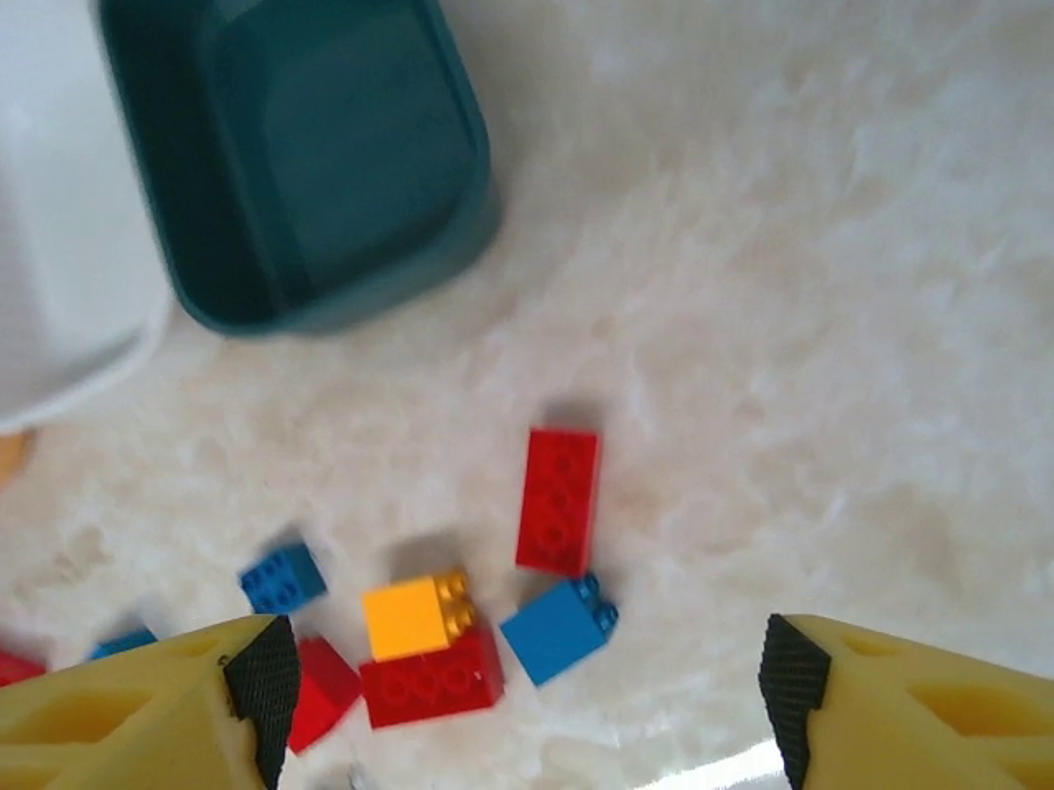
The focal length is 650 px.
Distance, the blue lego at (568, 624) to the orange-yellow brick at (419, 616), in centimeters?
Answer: I get 7.0 cm.
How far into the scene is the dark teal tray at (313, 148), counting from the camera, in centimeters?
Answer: The depth is 36.4 cm.
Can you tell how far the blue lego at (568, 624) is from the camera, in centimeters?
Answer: Looks like 27.7 cm.
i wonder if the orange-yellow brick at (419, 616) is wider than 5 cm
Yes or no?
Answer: no
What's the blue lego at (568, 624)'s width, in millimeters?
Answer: Around 30 mm, I'd say.
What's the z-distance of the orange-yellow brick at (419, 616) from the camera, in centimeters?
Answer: The depth is 29.5 cm.
